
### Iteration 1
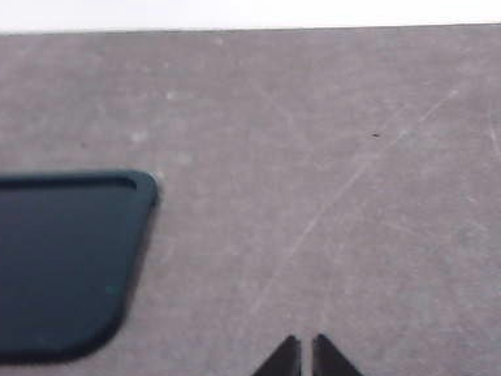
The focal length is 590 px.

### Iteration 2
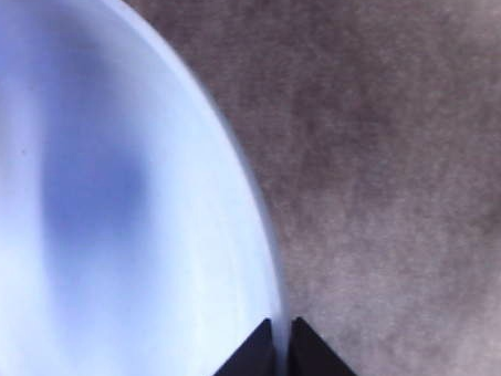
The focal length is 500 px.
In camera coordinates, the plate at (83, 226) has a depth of nineteen centimetres.
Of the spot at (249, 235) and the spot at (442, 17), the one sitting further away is the spot at (442, 17).
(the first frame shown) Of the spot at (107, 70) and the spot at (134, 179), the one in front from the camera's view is the spot at (134, 179).
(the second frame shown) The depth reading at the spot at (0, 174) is twenty centimetres.
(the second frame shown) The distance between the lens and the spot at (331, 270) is twenty centimetres.
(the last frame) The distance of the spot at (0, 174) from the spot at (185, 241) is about nine centimetres.
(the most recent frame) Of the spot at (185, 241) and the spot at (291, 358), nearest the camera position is the spot at (291, 358).
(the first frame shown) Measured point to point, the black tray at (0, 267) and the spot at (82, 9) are forty-five centimetres apart.
